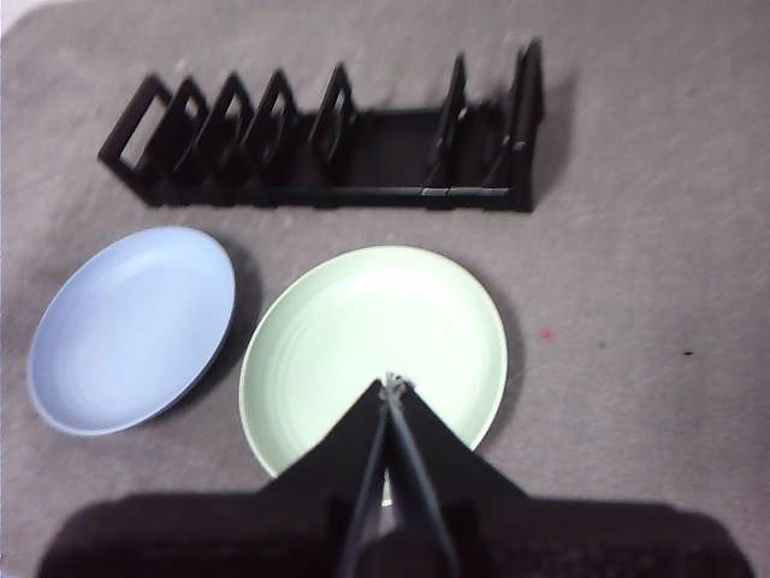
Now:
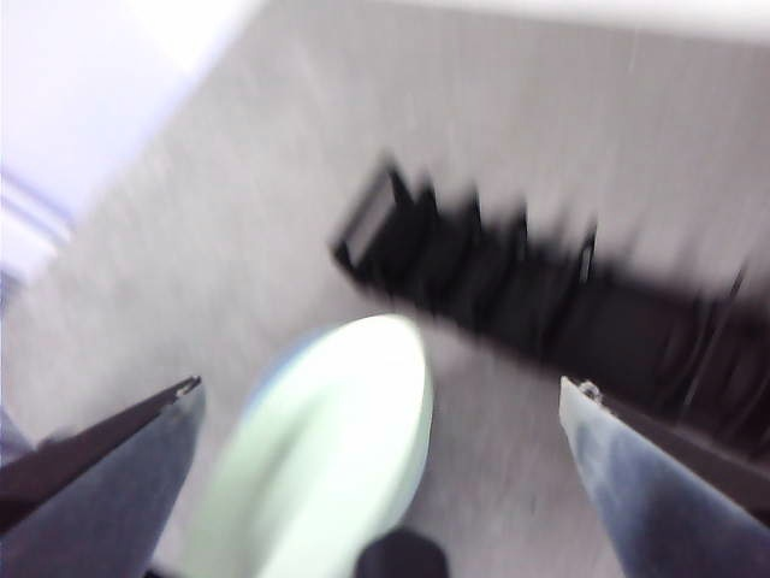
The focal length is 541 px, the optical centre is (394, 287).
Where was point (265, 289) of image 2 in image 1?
[47, 241]
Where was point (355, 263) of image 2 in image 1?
[135, 169]
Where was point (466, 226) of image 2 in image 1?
[238, 111]
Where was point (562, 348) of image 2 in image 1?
[347, 185]
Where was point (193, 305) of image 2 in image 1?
out of view
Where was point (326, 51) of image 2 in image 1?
[89, 35]
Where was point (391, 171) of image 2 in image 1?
[156, 86]
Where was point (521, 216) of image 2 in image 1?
[283, 81]
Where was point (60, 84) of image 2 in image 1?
out of view
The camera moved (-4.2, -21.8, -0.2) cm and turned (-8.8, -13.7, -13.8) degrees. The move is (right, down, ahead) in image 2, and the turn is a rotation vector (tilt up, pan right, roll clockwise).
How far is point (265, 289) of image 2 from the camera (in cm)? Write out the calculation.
In image 1: (47, 241)
Lens distortion: small
With the camera's turn undone = (47, 241) rotated by (8.8, 13.7, 13.8) degrees = (227, 104)
Parallax in y = 104 - 289 = -185 px
Pixels from centre = 104 - 287 = -183 px
Depth = (focal length * move down - pixels from centre * move ahead) / parallax = (541 * (-21.8) - (-183) * (-0.2)) / (-185) = (-11793.8 - 36.6) / (-185) = -11830.4 / (-185) = 63.9 cm
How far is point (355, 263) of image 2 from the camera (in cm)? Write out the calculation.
In image 1: (135, 169)
Lens distortion: small
With the camera's turn undone = (135, 169) rotated by (8.8, 13.7, 13.8) degrees = (314, 48)
Parallax in y = 48 - 263 = -215 px
Pixels from centre = 48 - 287 = -239 px
Depth = (focal length * move down - pixels from centre * move ahead) / parallax = (541 * (-21.8) - (-239) * (-0.2)) / (-215) = (-11793.8 - 47.8) / (-215) = -11841.6 / (-215) = 55.1 cm
